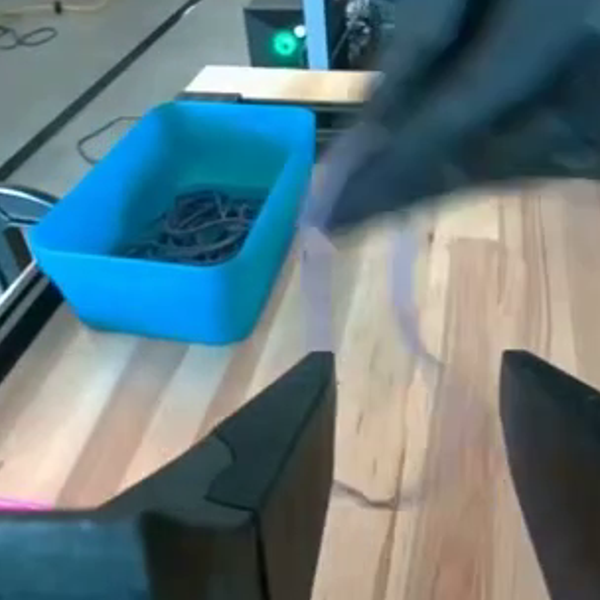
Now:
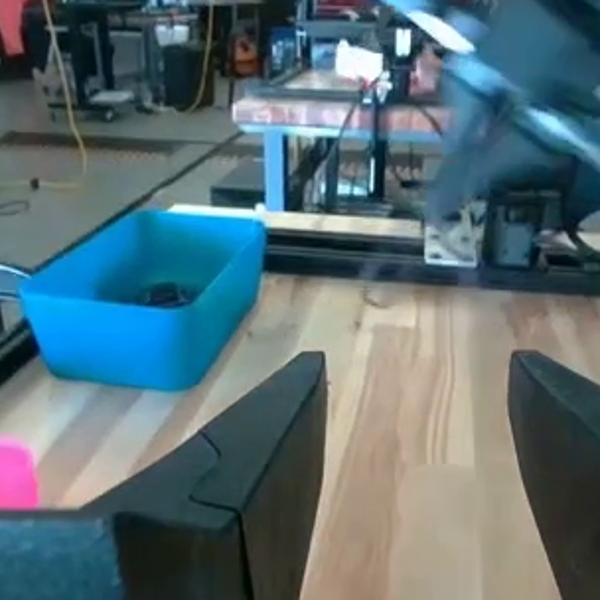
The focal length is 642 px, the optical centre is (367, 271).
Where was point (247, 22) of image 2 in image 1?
out of view
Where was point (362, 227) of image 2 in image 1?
hidden
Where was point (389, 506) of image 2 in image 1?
[487, 511]
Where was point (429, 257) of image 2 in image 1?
hidden
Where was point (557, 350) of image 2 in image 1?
out of view
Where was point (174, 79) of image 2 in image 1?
out of view
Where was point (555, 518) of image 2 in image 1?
on the gripper
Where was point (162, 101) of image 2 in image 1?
out of view
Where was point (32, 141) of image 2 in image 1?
out of view
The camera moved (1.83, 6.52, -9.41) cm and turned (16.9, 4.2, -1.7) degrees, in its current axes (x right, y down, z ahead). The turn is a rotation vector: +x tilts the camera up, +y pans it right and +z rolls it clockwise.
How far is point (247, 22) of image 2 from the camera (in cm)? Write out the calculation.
In image 1: out of view, so can't triangulate
Depth by eye ≈ 551.7 cm
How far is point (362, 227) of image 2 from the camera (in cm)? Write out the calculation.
In image 1: hidden, so can't triangulate
Depth by eye ≈ 73.5 cm
